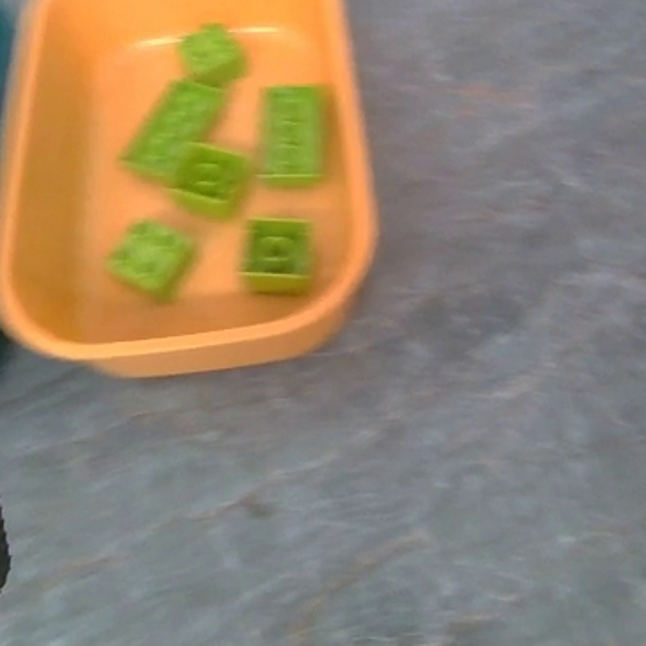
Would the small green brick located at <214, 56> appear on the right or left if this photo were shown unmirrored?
Left.
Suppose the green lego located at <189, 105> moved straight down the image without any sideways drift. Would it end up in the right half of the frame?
No.
